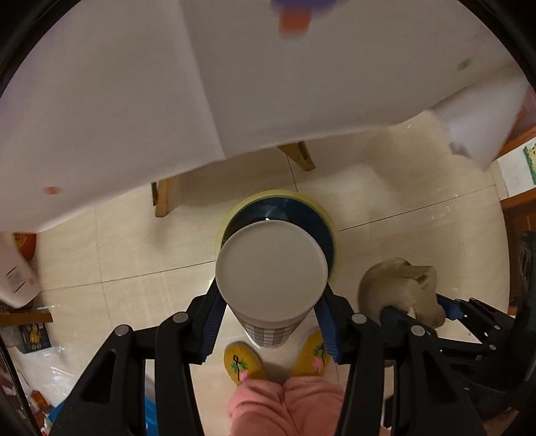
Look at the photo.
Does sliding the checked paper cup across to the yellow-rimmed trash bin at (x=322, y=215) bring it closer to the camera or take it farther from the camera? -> Farther
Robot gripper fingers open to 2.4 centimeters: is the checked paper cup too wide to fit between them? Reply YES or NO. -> YES
